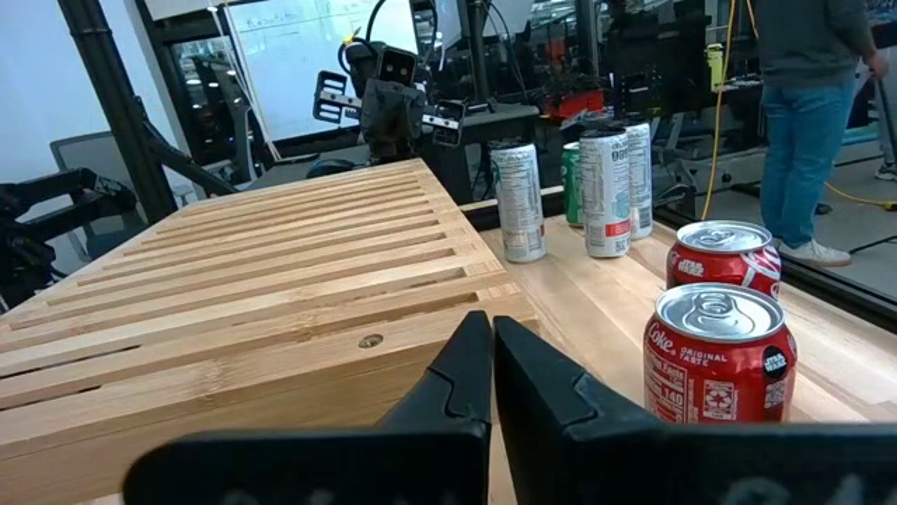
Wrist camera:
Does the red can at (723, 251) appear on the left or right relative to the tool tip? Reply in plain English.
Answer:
Aligning the TCP with the red can at (723, 251) requires a shift to the right.
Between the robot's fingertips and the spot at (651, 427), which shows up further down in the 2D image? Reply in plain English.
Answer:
In the 2D image, the spot at (651, 427) appears further down.
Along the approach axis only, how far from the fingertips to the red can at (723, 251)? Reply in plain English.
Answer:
In the gripper's forward direction, the gap from the tips to the red can at (723, 251) measures 0.158 m.
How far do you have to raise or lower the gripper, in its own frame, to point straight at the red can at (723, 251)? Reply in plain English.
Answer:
The up/down move of the end effector in its own frame that lines it up with the red can at (723, 251) is 0.039 m down.
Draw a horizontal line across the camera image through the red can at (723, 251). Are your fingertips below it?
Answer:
Yes.
